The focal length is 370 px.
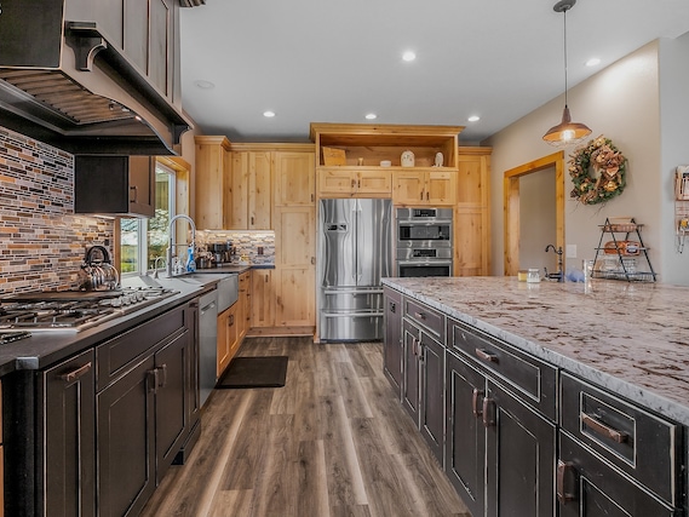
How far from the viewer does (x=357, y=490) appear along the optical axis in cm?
178

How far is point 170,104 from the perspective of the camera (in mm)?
1819

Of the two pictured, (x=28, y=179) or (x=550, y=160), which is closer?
(x=28, y=179)

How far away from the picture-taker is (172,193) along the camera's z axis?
167 inches

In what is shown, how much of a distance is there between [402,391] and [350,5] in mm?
2543

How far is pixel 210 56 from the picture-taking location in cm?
294

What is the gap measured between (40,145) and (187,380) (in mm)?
1403

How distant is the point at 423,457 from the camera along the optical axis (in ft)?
6.86

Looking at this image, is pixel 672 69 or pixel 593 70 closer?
pixel 672 69

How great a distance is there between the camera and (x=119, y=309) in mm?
1390

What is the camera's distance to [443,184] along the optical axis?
4.77 meters

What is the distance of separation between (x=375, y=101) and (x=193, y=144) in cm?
231

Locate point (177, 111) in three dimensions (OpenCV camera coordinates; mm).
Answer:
(-891, -780, 1929)

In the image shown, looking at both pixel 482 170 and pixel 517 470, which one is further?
pixel 482 170

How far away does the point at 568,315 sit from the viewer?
55.3 inches

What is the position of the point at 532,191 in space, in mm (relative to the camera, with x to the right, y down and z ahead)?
(2997, -1068, 5991)

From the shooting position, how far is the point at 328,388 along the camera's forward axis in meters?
3.10

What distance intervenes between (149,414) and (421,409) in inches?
55.1

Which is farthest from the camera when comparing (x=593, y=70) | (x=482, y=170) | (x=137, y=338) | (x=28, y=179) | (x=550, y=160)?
(x=482, y=170)

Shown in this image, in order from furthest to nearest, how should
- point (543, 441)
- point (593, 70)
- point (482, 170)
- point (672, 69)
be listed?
point (482, 170) > point (593, 70) > point (672, 69) > point (543, 441)

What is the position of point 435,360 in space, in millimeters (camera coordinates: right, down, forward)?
(458, 516, 1881)

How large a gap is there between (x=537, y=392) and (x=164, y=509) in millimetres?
1650

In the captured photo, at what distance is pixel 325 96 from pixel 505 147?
8.42ft
